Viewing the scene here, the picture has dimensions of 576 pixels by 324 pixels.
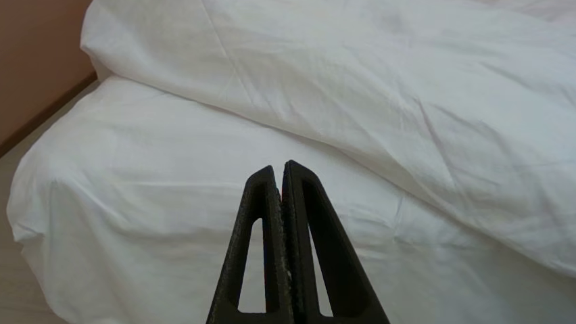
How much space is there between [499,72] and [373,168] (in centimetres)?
15.3

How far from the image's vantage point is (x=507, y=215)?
15.60 inches

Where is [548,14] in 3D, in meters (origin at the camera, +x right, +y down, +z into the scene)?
(0.539, -0.304, 1.001)

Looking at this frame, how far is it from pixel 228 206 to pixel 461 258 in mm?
226

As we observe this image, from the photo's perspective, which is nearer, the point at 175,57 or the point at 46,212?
the point at 46,212

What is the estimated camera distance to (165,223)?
1.406 ft

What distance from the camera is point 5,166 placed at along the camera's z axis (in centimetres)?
140.8

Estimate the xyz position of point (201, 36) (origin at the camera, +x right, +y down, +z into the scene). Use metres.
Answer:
(-0.111, -0.159, 0.568)

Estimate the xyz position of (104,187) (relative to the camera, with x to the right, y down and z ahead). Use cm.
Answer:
(-18.6, 2.6, 42.8)

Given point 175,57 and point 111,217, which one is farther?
point 175,57

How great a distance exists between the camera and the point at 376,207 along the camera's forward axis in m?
0.423

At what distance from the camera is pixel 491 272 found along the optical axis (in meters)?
0.431

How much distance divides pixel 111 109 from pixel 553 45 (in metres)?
0.500

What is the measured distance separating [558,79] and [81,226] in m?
0.482

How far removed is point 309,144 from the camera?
0.463 metres

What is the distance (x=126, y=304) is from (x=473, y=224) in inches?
14.28

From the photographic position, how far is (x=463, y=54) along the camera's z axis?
1.580 feet

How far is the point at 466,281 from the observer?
1.431 ft

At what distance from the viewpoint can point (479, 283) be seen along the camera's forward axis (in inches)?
17.18

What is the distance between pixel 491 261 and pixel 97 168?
15.56 inches

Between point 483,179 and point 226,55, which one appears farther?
point 226,55
